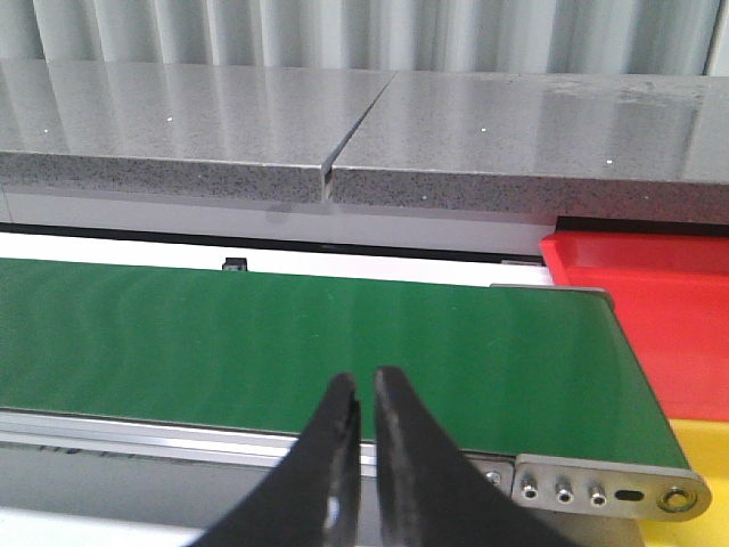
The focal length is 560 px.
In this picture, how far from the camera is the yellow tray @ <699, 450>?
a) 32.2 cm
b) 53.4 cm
a) 32.2 cm

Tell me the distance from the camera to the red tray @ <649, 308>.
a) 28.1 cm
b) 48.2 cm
b) 48.2 cm

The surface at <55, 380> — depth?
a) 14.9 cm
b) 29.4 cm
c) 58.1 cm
b) 29.4 cm

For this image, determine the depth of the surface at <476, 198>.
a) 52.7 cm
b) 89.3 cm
a) 52.7 cm

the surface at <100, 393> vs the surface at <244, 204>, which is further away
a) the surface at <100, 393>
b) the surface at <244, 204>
b) the surface at <244, 204>

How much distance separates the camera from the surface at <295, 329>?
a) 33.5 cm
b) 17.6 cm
a) 33.5 cm

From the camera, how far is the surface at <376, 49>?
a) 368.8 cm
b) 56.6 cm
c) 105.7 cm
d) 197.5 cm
c) 105.7 cm

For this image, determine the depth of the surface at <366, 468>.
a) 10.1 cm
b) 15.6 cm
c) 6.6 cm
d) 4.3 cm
a) 10.1 cm

